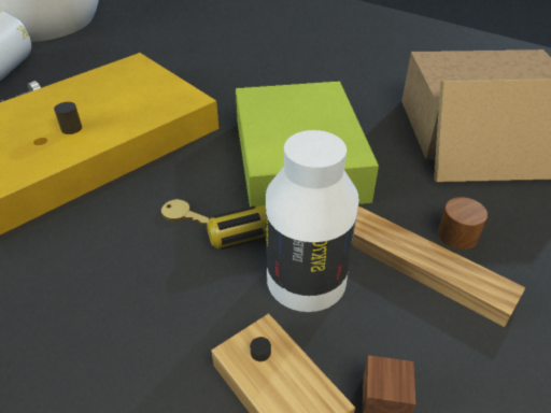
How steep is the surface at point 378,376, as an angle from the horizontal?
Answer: about 0°
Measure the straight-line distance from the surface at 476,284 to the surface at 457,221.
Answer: about 1.7 inches
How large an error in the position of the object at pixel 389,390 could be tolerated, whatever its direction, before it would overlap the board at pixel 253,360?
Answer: about 0.2 inches
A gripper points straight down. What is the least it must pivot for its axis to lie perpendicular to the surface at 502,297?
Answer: about 0°
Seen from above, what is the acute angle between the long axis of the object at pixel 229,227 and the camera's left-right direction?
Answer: about 20°
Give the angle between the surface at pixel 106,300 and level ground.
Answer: about 0°
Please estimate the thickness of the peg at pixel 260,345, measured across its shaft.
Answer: about 0.4 inches
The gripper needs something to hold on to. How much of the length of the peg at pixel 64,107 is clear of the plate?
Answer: about 0.7 inches
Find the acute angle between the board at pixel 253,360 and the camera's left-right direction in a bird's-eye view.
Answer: about 52°
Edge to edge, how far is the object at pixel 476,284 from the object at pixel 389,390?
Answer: about 2.6 inches
